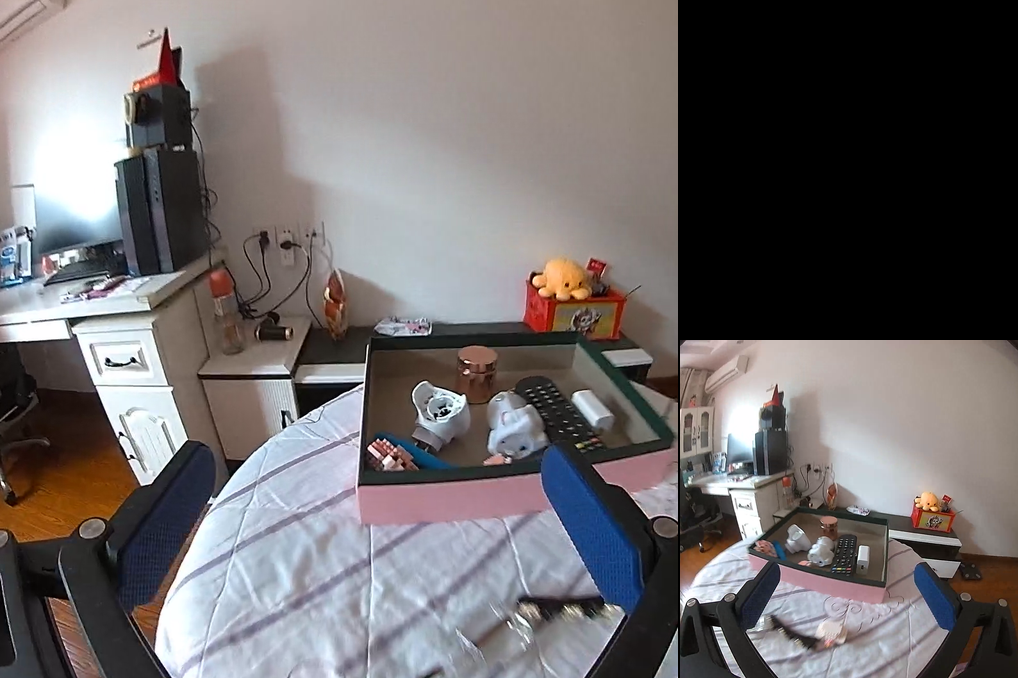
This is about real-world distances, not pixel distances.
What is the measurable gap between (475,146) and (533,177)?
23.2 centimetres

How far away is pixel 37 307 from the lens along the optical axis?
3.171ft

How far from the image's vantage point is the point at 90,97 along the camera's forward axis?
3.822 ft

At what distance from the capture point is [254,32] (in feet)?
3.45

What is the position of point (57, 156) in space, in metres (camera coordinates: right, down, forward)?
(-1.263, -0.779, 1.273)

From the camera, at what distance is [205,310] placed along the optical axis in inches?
46.59

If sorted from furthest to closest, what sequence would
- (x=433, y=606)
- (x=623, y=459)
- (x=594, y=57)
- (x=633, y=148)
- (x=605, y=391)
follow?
(x=633, y=148), (x=594, y=57), (x=605, y=391), (x=623, y=459), (x=433, y=606)

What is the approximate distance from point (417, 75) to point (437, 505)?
129.5cm

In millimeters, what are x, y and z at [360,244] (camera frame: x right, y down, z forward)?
(71, -325, 1332)

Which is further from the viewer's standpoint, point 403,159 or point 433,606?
point 403,159

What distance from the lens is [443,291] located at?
137.0 centimetres

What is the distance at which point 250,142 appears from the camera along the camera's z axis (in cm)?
121.8

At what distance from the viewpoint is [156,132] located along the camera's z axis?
96.9 cm

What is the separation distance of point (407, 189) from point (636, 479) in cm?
116.8

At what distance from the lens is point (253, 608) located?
22.1cm

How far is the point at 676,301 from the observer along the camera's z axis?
4.125 ft

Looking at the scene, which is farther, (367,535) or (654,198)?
(654,198)

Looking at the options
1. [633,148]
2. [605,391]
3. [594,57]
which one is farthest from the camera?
[633,148]

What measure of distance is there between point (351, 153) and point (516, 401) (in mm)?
1104

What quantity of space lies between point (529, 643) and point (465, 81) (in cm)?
141.6

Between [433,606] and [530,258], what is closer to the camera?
[433,606]

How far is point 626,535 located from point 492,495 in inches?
9.19

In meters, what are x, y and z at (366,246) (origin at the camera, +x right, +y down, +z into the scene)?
(0.091, -0.317, 1.335)
